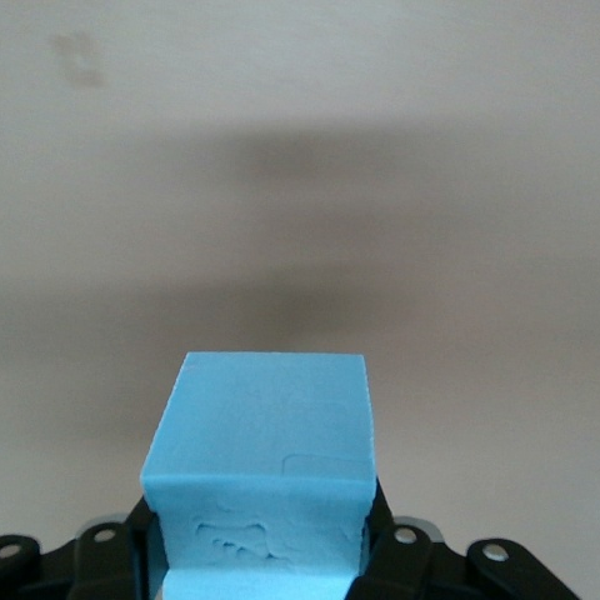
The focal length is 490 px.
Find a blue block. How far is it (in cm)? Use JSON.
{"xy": [258, 478], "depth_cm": 12.3}
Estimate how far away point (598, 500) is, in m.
0.432
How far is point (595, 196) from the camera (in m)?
0.313
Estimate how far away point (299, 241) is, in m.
0.325
